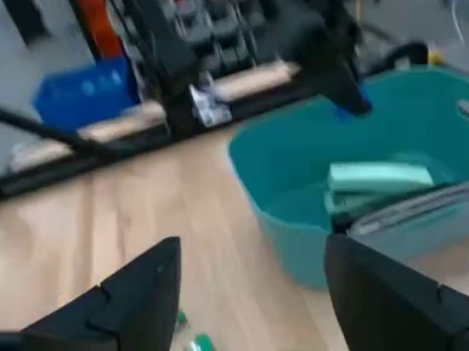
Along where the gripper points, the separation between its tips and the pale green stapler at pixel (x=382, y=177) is 32.9 cm.
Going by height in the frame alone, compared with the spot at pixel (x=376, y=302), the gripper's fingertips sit higher.
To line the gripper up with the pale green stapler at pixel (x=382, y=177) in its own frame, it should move 18.1 cm to the right and 9.7 cm down.
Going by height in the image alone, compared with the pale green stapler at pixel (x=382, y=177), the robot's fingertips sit lower.
